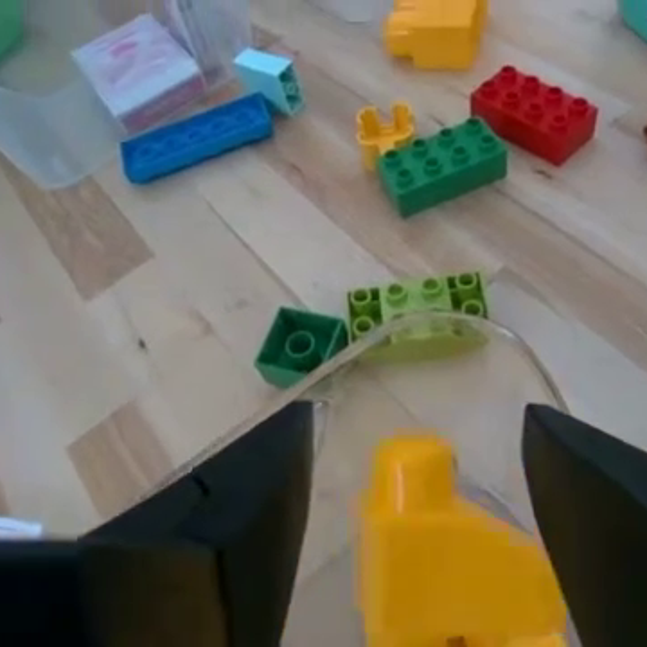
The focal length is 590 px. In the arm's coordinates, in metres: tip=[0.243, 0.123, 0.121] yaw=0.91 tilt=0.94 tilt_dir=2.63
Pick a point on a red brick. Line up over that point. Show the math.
Red brick: at (541, 110)
Going straight down, the gripper lands at: (445, 504)
Error right in the image ≈ 0.063 m
Error up in the image ≈ 0.222 m
Image right, in the arm's axes = (cos(yaw), sin(yaw)) = (cos(0.91), sin(0.91)) = (0.614, 0.790)
Image up, in the arm's axes = (-sin(yaw), cos(yaw)) = (-0.790, 0.614)
Move = error right × image right + error up × image up = 0.063 × (0.614, 0.790) + 0.222 × (-0.790, 0.614) = (-0.137, 0.186) m
Target = tip + move = (0.243, 0.123) + (-0.137, 0.186) = (0.106, 0.309) m
Length of the move = √((-0.137)² + 0.186²) = 0.231 m
Lined up before moving (within 0.02 m)? 0.231 ≥ 0.02, so no
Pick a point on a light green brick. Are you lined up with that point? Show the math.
Light green brick: at (416, 301)
Going straight down, the gripper lands at: (445, 504)
Error right in the image ≈ -0.010 m
Error up in the image ≈ 0.110 m
Image right, in the arm's axes = (cos(yaw), sin(yaw)) = (cos(0.91), sin(0.91)) = (0.614, 0.790)
Image up, in the arm's axes = (-sin(yaw), cos(yaw)) = (-0.790, 0.614)
Move = error right × image right + error up × image up = -0.010 × (0.614, 0.790) + 0.110 × (-0.790, 0.614) = (-0.093, 0.060) m
Target = tip + move = (0.243, 0.123) + (-0.093, 0.060) = (0.150, 0.183) m
Length of the move = √((-0.093)² + 0.060²) = 0.111 m
Lined up (within 0.02 m)? 0.111 ≥ 0.02, so no
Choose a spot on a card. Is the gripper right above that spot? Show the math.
Card: at (141, 67)
Going straight down, the gripper lands at: (445, 504)
Error right in the image ≈ -0.191 m
Error up in the image ≈ 0.322 m
Image right, in the arm's axes = (cos(yaw), sin(yaw)) = (cos(0.91), sin(0.91)) = (0.614, 0.790)
Image up, in the arm's axes = (-sin(yaw), cos(yaw)) = (-0.790, 0.614)
Move = error right × image right + error up × image up = -0.191 × (0.614, 0.790) + 0.322 × (-0.790, 0.614) = (-0.372, 0.047) m
Target = tip + move = (0.243, 0.123) + (-0.372, 0.047) = (-0.129, 0.170) m
Length of the move = √((-0.372)² + 0.047²) = 0.375 m
Lined up (within 0.02 m)? 0.375 ≥ 0.02, so no
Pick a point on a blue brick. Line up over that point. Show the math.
Blue brick: at (194, 139)
Going straight down, the gripper lands at: (445, 504)
Error right in the image ≈ -0.144 m
Error up in the image ≈ 0.253 m
Image right, in the arm's axes = (cos(yaw), sin(yaw)) = (cos(0.91), sin(0.91)) = (0.614, 0.790)
Image up, in the arm's axes = (-sin(yaw), cos(yaw)) = (-0.790, 0.614)
Move = error right × image right + error up × image up = -0.144 × (0.614, 0.790) + 0.253 × (-0.790, 0.614) = (-0.288, 0.042) m
Target = tip + move = (0.243, 0.123) + (-0.288, 0.042) = (-0.045, 0.165) m
Length of the move = √((-0.288)² + 0.042²) = 0.291 m
Lined up before moving (within 0.02 m)? 0.291 ≥ 0.02, so no
